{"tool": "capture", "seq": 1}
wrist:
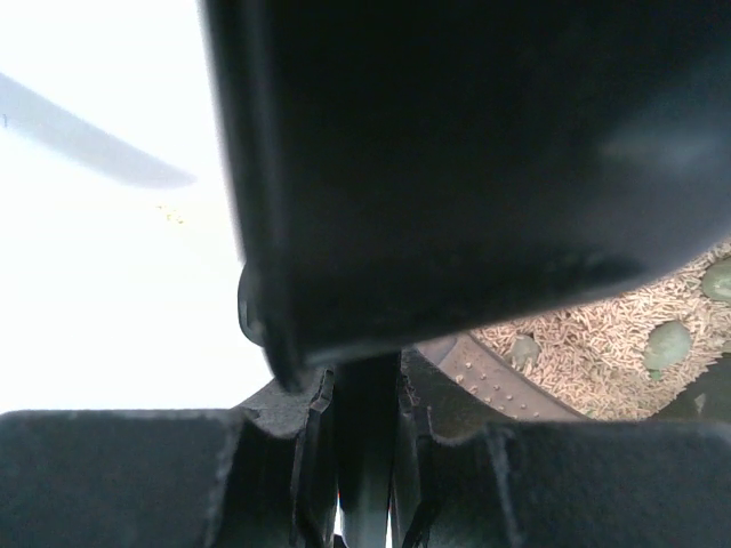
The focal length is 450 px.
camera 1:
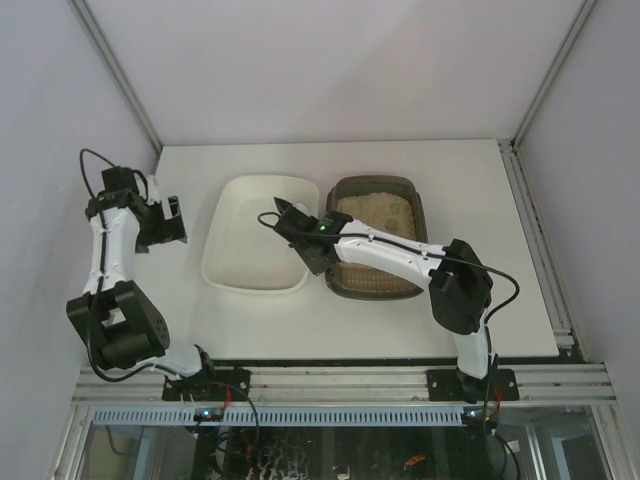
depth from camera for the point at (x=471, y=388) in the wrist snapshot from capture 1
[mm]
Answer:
Close to 201mm.
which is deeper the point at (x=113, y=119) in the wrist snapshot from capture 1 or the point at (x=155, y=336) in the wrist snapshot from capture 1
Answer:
The point at (x=155, y=336) in the wrist snapshot from capture 1 is farther.
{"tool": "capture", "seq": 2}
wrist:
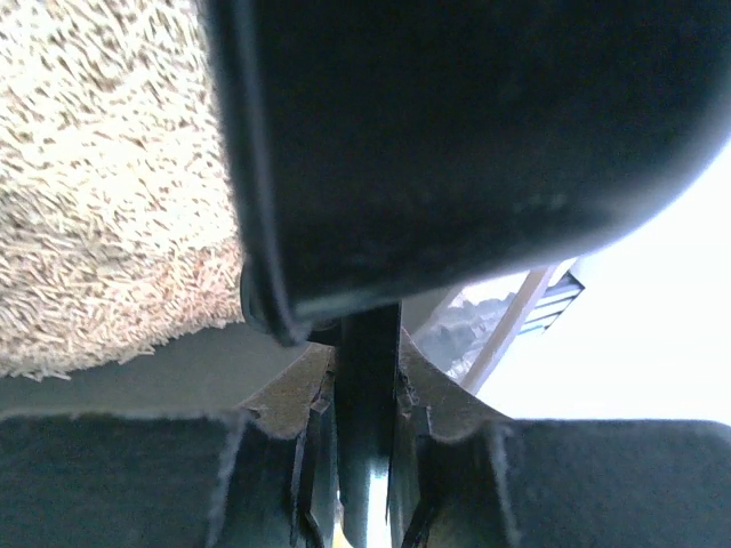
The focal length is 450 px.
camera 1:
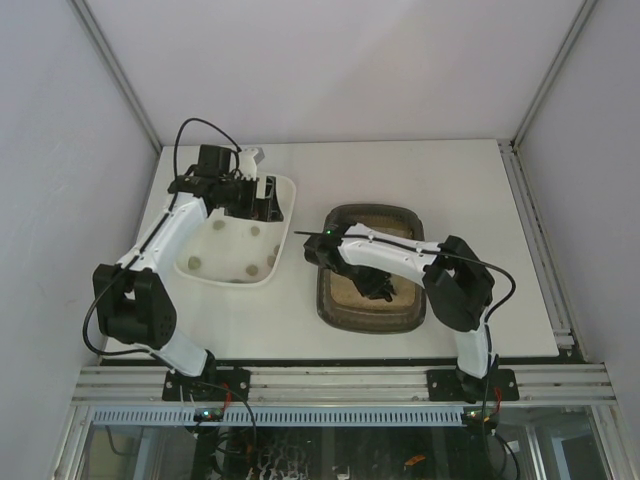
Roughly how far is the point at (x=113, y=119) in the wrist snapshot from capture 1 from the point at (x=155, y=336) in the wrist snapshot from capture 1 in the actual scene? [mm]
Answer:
I'd say 111mm.
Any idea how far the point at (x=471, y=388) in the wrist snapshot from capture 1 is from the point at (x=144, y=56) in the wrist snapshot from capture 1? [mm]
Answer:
200mm
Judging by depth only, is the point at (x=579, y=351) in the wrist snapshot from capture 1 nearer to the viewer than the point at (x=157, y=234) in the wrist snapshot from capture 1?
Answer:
No.
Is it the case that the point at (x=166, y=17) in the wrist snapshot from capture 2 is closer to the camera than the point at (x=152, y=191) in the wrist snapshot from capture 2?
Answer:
Yes.
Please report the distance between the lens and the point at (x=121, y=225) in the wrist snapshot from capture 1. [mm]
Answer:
It's about 211mm away.
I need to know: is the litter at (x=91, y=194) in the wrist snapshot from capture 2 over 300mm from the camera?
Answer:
No.
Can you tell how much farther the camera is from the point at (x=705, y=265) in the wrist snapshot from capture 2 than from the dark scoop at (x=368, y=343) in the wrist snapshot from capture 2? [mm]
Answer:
388mm more distance.
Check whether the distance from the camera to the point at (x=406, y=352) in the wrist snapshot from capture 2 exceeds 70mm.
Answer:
Yes.
